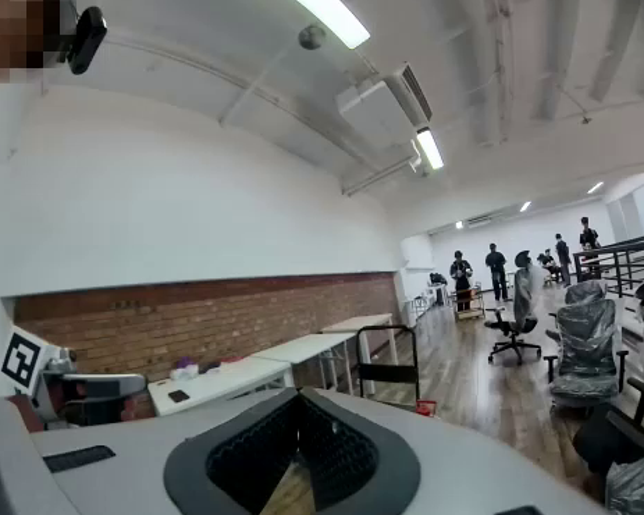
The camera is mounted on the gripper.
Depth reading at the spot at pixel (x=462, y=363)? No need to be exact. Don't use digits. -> two hundred seventeen centimetres
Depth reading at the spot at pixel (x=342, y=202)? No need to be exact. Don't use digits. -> three hundred thirty-nine centimetres
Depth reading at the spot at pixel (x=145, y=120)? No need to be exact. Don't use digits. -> one hundred twenty-eight centimetres
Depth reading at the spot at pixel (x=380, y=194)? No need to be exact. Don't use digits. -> four hundred sixty-seven centimetres
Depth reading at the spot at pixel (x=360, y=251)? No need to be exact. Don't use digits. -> three hundred forty-one centimetres
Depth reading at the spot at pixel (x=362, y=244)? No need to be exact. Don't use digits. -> three hundred fifty-one centimetres
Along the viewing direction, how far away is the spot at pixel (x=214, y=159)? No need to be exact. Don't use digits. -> one hundred seventy-five centimetres
